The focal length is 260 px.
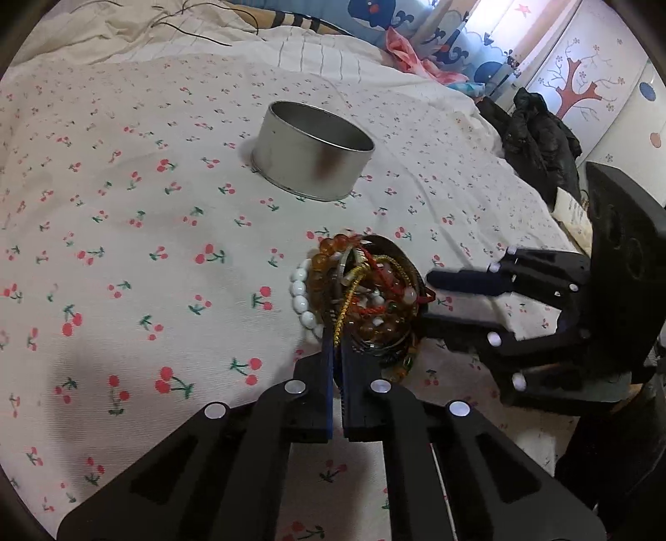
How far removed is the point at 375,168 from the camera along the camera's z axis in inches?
10.64

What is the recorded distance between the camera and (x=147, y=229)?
0.129 metres

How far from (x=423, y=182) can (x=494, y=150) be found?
727 mm

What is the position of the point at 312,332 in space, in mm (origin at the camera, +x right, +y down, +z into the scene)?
(-10, 33, 137)

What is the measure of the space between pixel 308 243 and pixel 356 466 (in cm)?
13.8

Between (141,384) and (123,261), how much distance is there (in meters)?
0.073

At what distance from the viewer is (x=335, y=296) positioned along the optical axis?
0.439 ft

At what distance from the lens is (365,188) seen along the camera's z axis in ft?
0.800

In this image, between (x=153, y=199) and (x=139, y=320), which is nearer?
(x=139, y=320)

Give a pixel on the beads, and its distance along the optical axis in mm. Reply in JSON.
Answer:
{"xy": [301, 301], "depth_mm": 145}

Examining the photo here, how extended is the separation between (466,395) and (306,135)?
204mm

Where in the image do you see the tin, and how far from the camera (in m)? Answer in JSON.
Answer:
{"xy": [312, 156], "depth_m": 0.169}

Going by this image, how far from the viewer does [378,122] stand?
0.375 metres

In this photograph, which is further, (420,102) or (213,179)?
(420,102)

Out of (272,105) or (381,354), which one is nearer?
(381,354)

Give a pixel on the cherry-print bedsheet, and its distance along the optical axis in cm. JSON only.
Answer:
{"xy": [125, 258], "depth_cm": 11.3}

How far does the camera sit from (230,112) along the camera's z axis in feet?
0.779

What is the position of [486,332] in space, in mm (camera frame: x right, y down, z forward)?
(81, 32, 114)

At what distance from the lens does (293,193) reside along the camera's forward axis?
0.193m

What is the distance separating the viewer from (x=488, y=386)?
0.470 feet
